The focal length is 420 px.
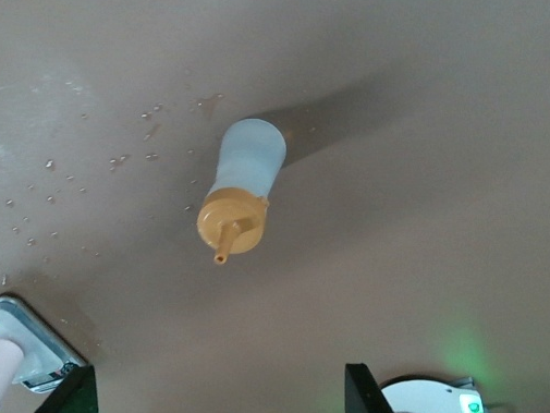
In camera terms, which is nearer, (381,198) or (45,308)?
(381,198)

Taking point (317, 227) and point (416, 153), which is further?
point (317, 227)

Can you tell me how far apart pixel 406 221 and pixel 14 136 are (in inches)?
18.73

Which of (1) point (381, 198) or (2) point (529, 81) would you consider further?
(1) point (381, 198)

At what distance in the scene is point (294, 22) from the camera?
0.399 m

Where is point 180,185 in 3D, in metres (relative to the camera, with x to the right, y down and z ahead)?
(-0.114, -0.025, 0.501)

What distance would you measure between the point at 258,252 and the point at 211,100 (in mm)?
203

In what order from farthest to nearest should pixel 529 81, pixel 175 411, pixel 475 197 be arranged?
pixel 175 411 → pixel 475 197 → pixel 529 81

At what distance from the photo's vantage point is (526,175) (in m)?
0.460

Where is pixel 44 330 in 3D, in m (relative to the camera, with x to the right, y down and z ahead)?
(-0.362, 0.195, 0.633)

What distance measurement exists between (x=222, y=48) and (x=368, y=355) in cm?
47.2

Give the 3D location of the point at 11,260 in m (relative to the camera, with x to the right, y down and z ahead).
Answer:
(-0.386, 0.080, 0.591)

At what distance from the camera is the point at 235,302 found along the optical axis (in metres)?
0.595

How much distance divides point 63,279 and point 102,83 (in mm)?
315

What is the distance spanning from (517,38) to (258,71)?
23.7cm

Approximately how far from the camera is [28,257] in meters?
0.584

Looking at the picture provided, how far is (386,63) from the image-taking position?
0.412 m

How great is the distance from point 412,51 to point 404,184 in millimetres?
142

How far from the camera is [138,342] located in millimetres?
661

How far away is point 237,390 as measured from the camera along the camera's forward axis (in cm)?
70.3

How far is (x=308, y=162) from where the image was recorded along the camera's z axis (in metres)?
0.473

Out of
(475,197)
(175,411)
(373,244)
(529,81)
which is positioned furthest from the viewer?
(175,411)

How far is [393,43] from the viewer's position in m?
0.402
